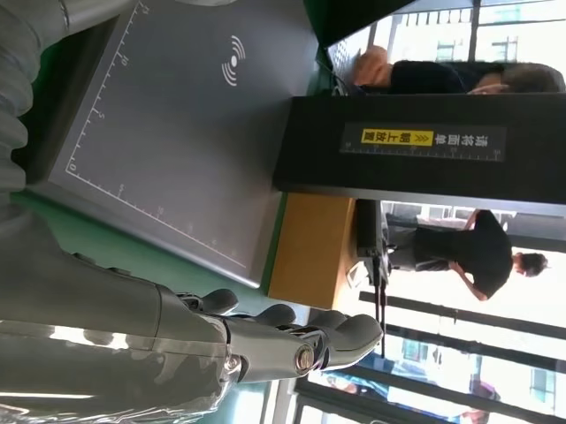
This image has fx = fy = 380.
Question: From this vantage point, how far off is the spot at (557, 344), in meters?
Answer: 2.719 m

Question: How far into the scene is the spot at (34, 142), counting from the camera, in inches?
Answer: 10.2 in

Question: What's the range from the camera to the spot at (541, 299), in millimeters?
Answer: 2855 mm

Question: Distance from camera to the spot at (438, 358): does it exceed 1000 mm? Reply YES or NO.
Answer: YES

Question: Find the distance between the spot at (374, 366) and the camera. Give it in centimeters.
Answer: 313.1 cm

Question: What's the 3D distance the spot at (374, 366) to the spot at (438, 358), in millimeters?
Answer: 505 mm

